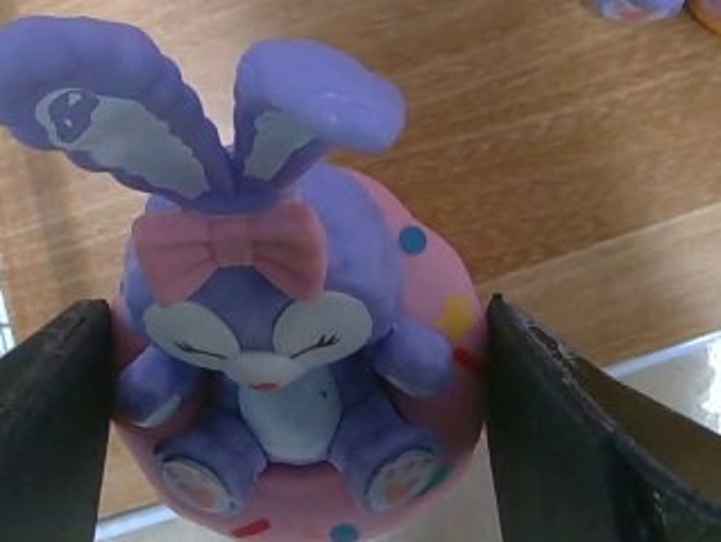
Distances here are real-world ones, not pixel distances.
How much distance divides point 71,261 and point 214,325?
0.080 m

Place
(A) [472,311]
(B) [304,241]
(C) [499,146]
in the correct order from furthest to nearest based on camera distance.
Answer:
(C) [499,146] → (A) [472,311] → (B) [304,241]

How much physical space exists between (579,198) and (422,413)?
0.051 metres

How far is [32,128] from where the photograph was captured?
82 millimetres

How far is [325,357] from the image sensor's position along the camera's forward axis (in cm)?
11.6

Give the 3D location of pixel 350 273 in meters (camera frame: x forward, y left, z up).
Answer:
(0.109, 0.001, 0.000)

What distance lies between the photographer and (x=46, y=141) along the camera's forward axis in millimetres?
85

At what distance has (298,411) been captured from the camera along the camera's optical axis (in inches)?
4.97

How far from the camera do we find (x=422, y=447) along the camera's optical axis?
0.127 metres

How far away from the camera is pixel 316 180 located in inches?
4.44

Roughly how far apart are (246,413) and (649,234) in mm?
75

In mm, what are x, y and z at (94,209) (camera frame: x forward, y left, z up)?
(176, 54, 12)

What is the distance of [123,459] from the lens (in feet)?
0.581

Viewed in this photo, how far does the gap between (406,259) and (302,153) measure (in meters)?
0.041

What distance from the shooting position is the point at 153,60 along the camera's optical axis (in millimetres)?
81

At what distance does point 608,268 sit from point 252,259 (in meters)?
0.075

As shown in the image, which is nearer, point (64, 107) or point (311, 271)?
point (64, 107)

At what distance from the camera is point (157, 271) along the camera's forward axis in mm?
104

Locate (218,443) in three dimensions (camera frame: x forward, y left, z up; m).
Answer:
(0.128, 0.020, -0.024)

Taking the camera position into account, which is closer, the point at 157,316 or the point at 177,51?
the point at 157,316

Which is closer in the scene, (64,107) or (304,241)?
(64,107)

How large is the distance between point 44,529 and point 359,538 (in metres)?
0.052

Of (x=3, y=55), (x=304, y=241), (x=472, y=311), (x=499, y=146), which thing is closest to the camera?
(x=3, y=55)
